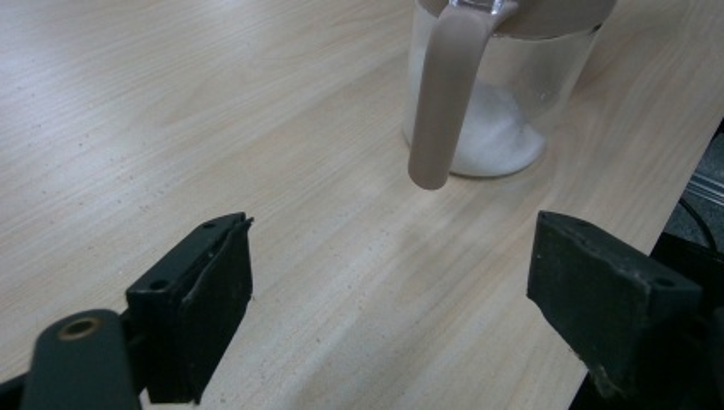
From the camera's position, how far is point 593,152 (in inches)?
8.00

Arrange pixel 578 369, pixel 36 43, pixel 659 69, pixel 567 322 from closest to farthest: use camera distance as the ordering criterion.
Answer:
pixel 567 322 → pixel 578 369 → pixel 659 69 → pixel 36 43

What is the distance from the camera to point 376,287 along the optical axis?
0.153m

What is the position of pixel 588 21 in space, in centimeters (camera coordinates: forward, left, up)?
(13.1, -8.1, 6.6)

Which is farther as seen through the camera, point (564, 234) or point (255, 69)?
point (255, 69)

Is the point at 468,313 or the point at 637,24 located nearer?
the point at 468,313

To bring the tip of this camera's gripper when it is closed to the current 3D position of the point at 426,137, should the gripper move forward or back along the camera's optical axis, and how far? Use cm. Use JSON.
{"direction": "forward", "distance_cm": 2.2}

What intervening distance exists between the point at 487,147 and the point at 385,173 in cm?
5.2

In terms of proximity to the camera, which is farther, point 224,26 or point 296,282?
point 224,26

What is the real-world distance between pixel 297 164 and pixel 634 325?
16.4 cm

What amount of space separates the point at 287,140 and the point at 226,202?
51 mm

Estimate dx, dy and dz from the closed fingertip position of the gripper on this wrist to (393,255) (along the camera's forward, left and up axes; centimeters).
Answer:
(5.0, -0.4, -1.5)

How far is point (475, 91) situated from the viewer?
0.153m

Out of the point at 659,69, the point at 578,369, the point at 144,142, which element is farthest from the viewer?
the point at 659,69

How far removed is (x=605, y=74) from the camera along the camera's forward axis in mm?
252

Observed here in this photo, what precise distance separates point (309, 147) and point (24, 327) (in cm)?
14.4

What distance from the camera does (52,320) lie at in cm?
14.3

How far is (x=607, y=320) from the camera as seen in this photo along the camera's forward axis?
0.069 metres

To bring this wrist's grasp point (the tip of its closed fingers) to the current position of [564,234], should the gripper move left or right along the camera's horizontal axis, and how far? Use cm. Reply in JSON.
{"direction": "right", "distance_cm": 3.5}

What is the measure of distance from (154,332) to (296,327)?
3.33 inches

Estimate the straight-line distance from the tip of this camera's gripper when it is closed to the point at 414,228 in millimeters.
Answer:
61

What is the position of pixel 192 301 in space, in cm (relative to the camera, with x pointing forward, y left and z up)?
(6.7, 3.1, -1.7)

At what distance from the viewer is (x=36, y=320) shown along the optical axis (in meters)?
0.145

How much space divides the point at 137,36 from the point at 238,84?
115mm

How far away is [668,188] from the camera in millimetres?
186

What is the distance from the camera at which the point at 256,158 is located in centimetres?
20.2

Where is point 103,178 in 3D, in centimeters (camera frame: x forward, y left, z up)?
(19.3, 13.6, 1.4)
